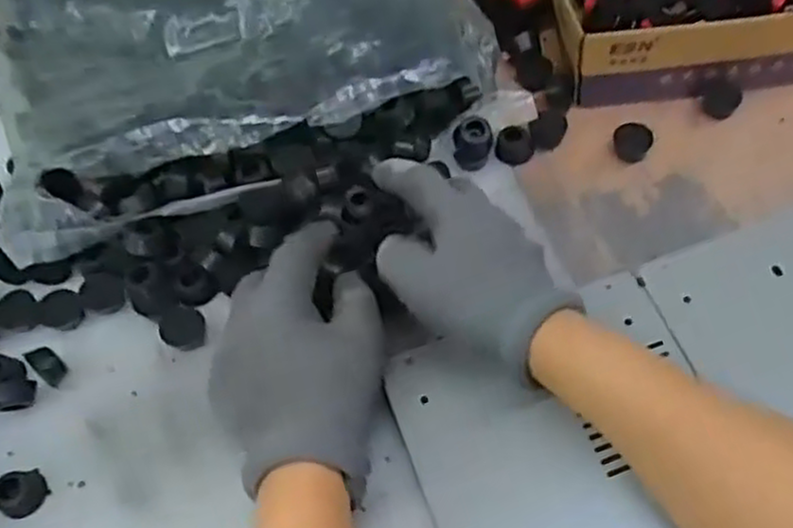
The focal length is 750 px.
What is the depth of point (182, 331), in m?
0.42
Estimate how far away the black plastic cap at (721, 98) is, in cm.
49.0
